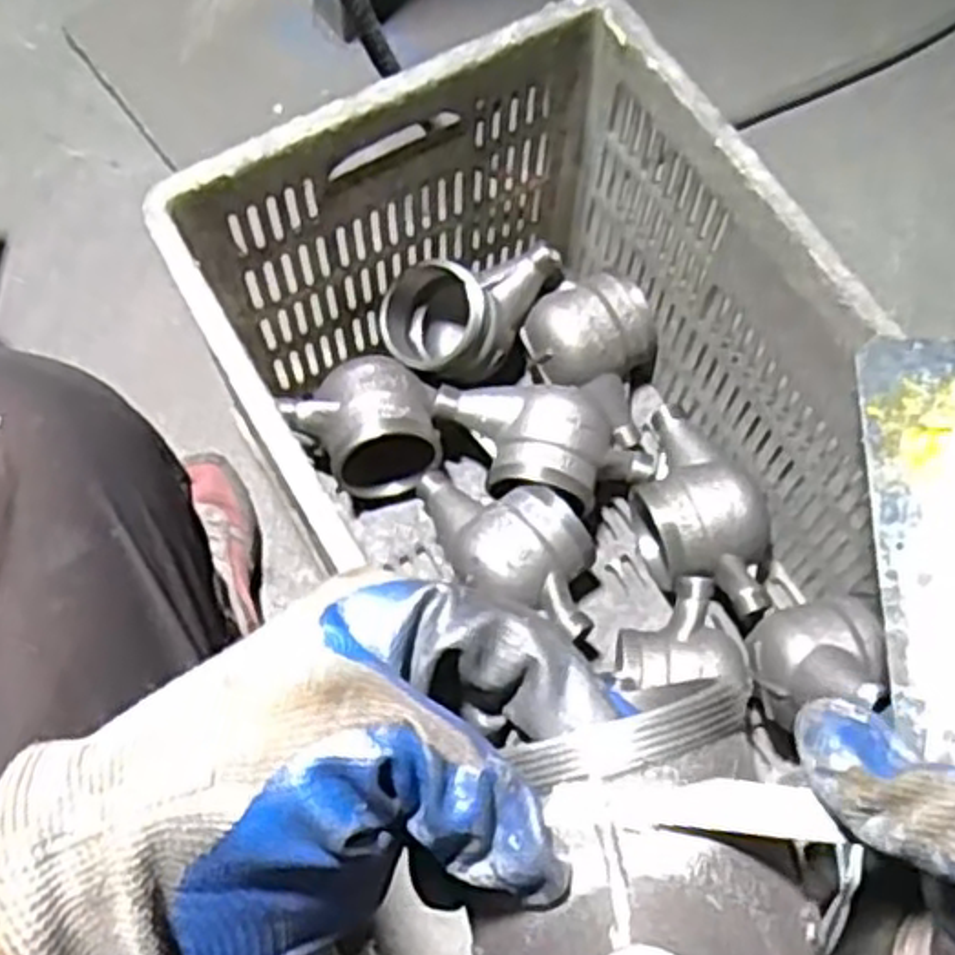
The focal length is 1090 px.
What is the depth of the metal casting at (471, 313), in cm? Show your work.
Opposite edges: (393, 282), (562, 281)
Real size ≈ 12.2 cm
Size in the image = sqrt((562 - 393)^2 + (282 - 281)^2) = 169 px
Depth = focal length * real size / size in the image = 1090 * 12.2 / 169 = 78.7 cm
